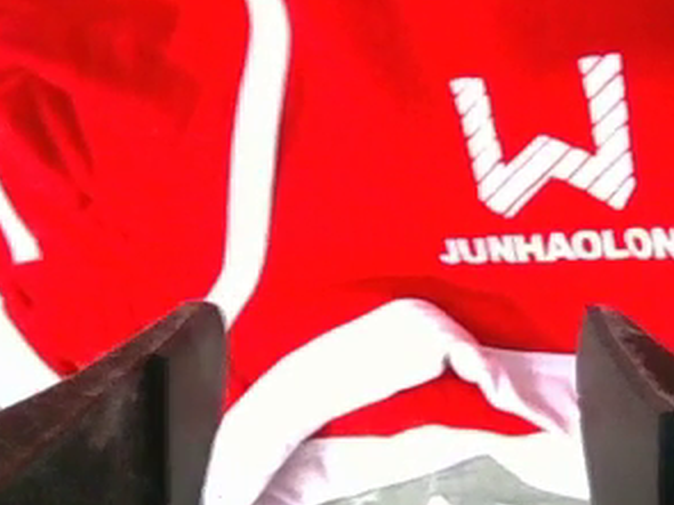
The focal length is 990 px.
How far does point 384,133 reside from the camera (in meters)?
0.217

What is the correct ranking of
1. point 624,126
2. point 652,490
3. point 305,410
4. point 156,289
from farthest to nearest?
point 156,289 > point 305,410 > point 624,126 > point 652,490

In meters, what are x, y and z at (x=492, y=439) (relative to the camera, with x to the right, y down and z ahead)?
(0.037, 0.044, 0.233)

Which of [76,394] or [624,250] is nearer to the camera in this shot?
[76,394]

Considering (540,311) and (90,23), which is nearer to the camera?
(540,311)

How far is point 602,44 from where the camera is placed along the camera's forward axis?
184 millimetres

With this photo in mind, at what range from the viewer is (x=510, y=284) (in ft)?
0.705

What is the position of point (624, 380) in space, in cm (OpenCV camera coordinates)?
(3.1, 1.4, 10.6)

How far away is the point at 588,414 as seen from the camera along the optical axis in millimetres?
131

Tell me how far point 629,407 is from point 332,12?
0.436 feet

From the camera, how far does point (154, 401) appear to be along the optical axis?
118 millimetres

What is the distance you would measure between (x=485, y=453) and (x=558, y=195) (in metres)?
0.071

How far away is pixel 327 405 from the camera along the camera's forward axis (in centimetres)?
24.8

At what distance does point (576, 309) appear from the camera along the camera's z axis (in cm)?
20.9

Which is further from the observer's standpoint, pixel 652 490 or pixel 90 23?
pixel 90 23

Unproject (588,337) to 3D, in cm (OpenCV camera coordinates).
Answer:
(3.3, 1.1, 12.9)

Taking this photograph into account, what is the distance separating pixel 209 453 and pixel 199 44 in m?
0.116

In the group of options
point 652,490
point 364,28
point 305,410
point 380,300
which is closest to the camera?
point 652,490

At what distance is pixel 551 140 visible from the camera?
0.646 feet

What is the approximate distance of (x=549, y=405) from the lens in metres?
0.217

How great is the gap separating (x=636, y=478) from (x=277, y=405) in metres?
0.162

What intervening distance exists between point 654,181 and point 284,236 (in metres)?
0.092
